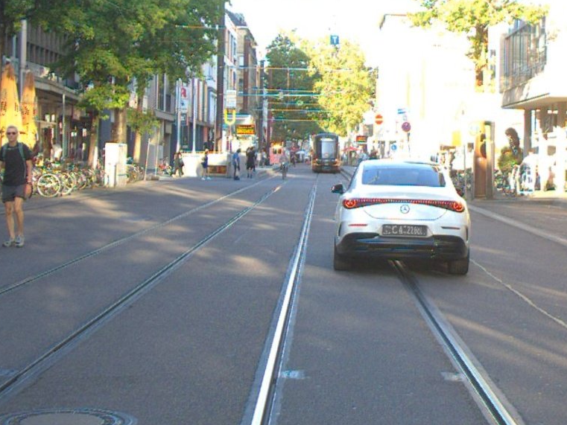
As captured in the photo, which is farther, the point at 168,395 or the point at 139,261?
the point at 139,261

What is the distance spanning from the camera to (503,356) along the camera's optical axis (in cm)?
934

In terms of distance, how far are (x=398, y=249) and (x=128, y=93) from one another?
34.7 meters

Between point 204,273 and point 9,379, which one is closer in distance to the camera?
point 9,379

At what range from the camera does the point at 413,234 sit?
15.0m

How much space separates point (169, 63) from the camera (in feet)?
179

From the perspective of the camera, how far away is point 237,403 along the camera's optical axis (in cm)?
757

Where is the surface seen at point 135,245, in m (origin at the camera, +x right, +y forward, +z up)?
(-2.43, 20.08, -0.52)

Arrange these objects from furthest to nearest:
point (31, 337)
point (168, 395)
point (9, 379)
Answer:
point (31, 337) → point (9, 379) → point (168, 395)

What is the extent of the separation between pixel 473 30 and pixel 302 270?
31.0 meters

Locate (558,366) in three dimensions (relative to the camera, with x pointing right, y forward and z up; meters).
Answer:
(2.07, 9.01, -1.10)

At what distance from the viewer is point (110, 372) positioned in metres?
8.58

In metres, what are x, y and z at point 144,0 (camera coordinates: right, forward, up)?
(-5.01, 43.68, 7.33)

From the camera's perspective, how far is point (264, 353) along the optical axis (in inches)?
373

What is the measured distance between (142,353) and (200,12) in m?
45.7

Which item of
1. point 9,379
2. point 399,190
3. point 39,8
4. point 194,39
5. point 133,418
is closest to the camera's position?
point 133,418

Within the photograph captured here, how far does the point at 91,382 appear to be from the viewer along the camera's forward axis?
8201 mm

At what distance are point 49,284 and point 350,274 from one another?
12.5 ft

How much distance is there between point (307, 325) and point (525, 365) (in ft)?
8.28

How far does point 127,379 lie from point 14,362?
113cm

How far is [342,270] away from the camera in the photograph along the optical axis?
1577 centimetres

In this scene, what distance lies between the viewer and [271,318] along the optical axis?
11.4m

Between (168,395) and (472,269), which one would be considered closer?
(168,395)
